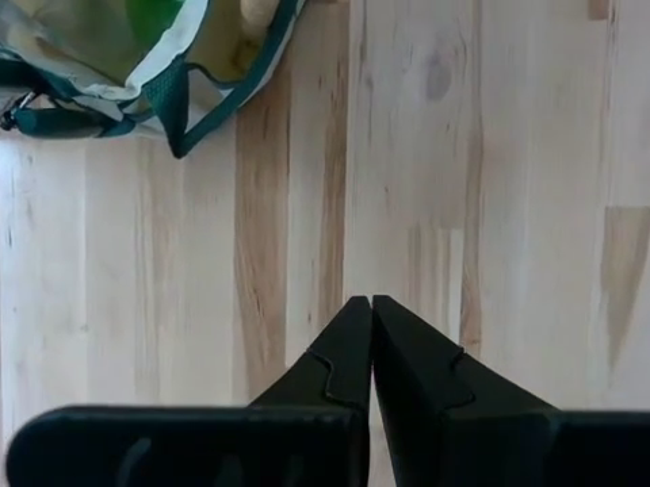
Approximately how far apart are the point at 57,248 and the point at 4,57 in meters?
0.214

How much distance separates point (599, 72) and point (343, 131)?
182mm

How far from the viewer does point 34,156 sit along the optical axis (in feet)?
1.257

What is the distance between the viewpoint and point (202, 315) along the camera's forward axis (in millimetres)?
361

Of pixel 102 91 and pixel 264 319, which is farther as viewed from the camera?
pixel 264 319

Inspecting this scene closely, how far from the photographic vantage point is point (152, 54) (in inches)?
8.81

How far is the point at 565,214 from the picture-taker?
0.308m

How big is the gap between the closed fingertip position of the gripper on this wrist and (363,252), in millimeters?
227

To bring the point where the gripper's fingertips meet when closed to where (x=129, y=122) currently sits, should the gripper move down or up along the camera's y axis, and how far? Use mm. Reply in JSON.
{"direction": "up", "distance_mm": 92}

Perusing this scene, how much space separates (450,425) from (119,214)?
37.1 cm

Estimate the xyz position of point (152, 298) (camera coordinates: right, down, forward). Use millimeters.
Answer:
(-145, 46, 368)

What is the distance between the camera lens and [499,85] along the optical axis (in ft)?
1.025

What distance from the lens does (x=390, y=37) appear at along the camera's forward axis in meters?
0.324

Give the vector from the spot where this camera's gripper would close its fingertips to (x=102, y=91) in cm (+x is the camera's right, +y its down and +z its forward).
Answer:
(-12.3, -9.7, 11.2)

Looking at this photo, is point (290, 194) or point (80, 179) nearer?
point (290, 194)

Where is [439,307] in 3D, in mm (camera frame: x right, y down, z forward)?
(85, 48, 326)

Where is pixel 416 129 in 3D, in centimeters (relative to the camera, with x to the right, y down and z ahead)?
(6.7, -8.5, 32.4)

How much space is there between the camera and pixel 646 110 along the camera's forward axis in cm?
29.5

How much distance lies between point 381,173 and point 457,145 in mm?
58

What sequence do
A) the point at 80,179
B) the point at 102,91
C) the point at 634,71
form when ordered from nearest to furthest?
the point at 102,91 < the point at 634,71 < the point at 80,179

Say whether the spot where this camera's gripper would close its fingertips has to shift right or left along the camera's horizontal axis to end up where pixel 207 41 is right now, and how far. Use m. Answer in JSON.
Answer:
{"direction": "left", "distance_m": 0.070}

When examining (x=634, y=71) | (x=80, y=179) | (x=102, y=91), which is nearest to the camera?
(x=102, y=91)

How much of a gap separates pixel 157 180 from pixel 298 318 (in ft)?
0.534

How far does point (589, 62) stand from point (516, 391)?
1.053ft

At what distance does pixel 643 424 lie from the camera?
3.5 cm

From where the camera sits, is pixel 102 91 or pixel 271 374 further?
pixel 271 374

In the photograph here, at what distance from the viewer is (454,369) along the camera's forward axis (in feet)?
0.222
